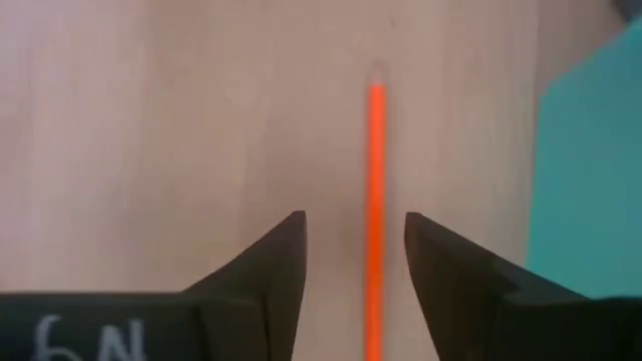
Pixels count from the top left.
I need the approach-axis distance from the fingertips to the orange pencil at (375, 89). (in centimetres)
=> roughly 6.6 centimetres
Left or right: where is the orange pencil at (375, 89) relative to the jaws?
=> right
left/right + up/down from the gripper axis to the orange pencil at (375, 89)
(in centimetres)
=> right: 1.6 centimetres, up: 4.1 centimetres
